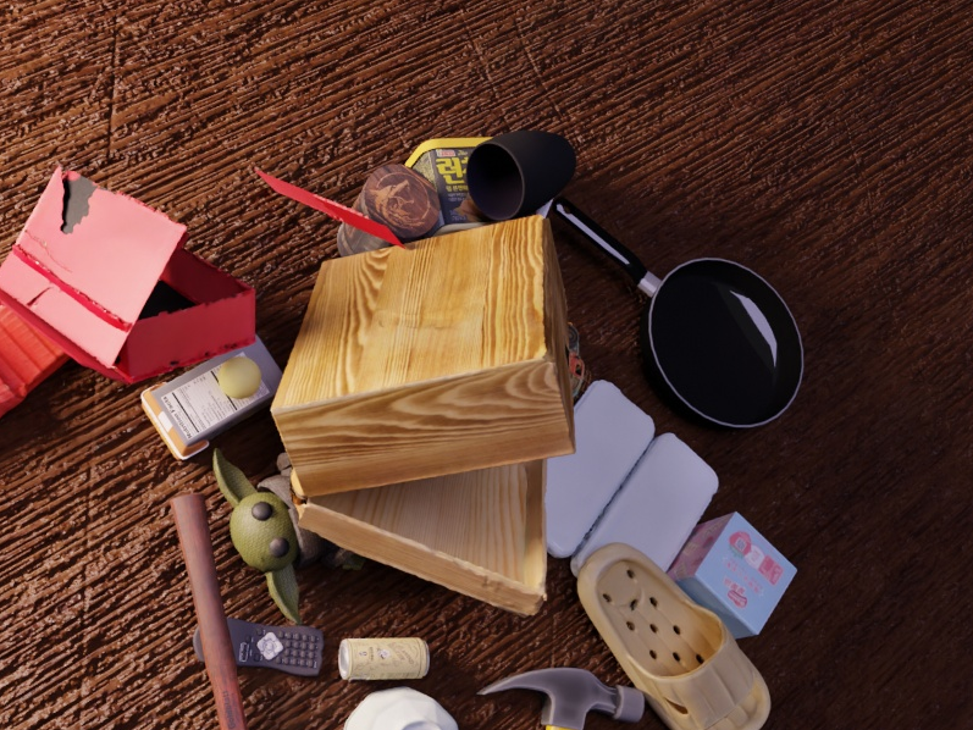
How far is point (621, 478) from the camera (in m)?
1.182
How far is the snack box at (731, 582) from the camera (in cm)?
118.6
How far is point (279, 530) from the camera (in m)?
1.024
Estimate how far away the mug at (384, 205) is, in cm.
116.7
